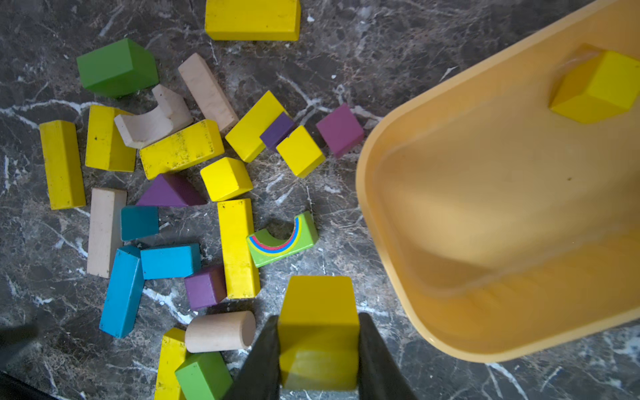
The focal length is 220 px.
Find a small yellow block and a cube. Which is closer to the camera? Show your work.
Small yellow block: pixel (303, 156), depth ≈ 19.1 cm
Cube: pixel (116, 70), depth ≈ 21.5 cm
Compare the depths: 19.1 < 21.5
Closer: small yellow block
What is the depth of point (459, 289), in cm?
19.8
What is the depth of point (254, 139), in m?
0.213
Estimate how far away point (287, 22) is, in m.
0.204
